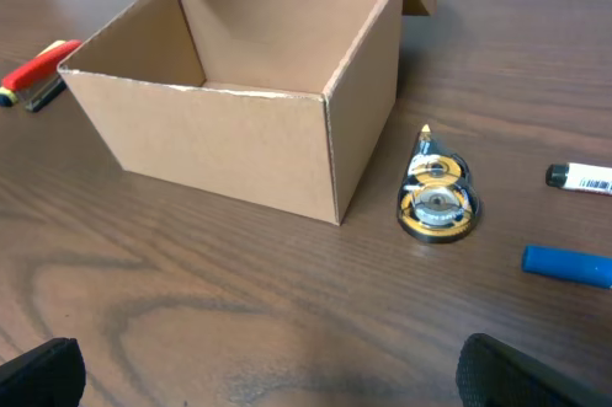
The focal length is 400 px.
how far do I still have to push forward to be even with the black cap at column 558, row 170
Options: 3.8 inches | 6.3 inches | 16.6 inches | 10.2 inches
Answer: 6.3 inches
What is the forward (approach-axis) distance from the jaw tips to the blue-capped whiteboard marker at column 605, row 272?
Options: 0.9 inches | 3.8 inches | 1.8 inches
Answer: 3.8 inches
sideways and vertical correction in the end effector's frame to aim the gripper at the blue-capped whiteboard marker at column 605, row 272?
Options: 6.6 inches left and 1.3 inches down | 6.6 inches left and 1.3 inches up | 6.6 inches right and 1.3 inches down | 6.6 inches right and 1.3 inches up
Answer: 6.6 inches right and 1.3 inches down
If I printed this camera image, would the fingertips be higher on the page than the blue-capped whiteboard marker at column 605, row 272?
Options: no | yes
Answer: no
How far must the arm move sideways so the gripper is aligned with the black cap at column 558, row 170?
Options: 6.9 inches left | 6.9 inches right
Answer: 6.9 inches right
